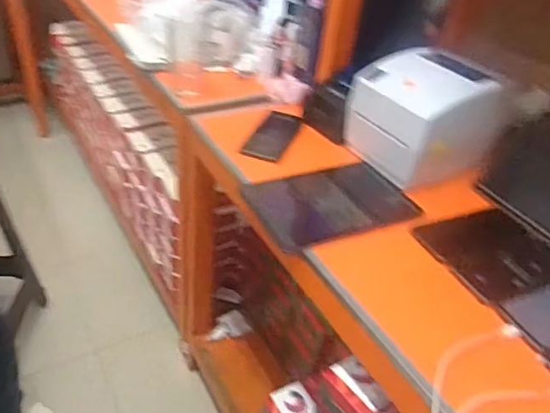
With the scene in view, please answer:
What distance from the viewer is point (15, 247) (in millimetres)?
1368

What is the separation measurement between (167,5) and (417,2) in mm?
561

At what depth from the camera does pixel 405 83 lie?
0.82 metres

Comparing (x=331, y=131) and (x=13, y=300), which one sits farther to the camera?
(x=13, y=300)

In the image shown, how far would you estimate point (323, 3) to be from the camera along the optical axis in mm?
1071

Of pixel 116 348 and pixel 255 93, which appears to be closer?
pixel 255 93

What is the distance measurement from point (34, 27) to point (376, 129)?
1.79m

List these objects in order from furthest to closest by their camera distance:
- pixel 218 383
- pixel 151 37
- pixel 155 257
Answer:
1. pixel 155 257
2. pixel 218 383
3. pixel 151 37

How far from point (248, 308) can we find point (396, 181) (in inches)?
27.46

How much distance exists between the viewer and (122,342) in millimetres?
1432

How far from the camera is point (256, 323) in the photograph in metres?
1.35

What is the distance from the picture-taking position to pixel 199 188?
1071mm

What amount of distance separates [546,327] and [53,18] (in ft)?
6.72

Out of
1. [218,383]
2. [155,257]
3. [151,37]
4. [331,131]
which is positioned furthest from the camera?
[155,257]

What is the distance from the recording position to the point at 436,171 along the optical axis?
2.757 feet

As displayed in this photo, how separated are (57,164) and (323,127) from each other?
1.50 m

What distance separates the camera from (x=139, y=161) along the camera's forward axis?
1380 mm

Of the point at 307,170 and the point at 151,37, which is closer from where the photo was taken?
the point at 307,170

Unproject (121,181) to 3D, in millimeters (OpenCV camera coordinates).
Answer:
(-500, -82, 1611)

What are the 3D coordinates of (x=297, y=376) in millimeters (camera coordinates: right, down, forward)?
(48, 378, 1133)

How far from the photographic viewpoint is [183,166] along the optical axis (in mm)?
1073

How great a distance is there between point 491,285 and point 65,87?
1903mm

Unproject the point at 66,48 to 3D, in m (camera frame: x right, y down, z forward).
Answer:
(-0.800, -0.607, 1.881)
